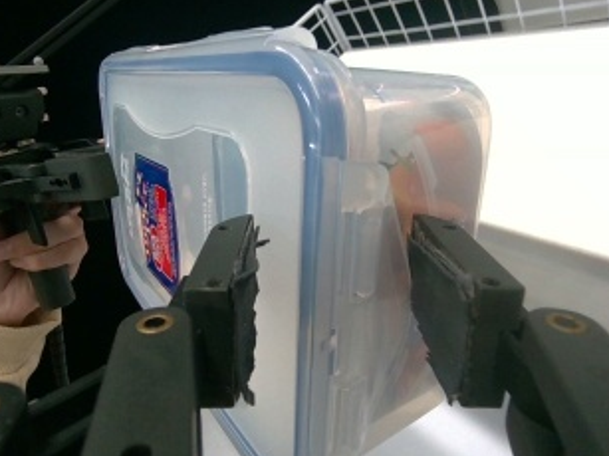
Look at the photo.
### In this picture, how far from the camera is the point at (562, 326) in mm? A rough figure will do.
68

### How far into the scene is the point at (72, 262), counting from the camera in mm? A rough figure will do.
286

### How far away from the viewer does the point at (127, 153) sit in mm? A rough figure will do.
235

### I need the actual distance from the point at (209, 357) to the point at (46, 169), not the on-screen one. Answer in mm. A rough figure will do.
195

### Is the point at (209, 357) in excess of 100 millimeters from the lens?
no

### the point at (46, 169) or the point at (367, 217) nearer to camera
point at (367, 217)

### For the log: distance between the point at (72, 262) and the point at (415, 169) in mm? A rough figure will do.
262

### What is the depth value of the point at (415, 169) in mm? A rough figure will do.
103

